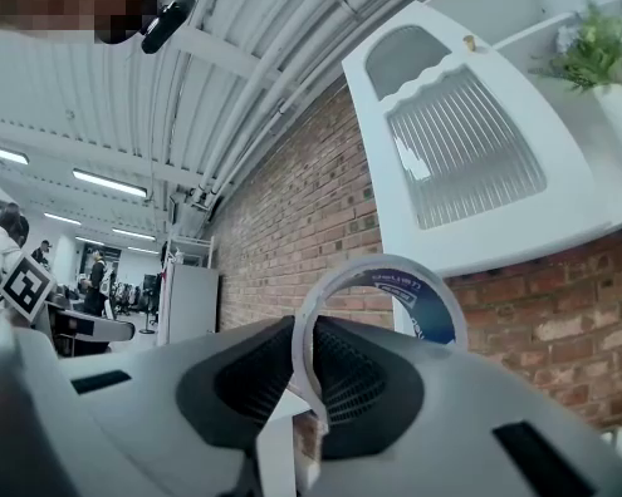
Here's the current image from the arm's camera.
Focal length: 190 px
### Let me know the depth of the surface at (234, 271).
1.9 metres

### Give me the range from the camera to the surface at (292, 87).
1.1 metres

### what's the real distance the surface at (395, 170) to the surface at (255, 239)
1.4 metres

### Which sits further from the lens, the surface at (166, 291) or the surface at (395, 170)?
the surface at (166, 291)

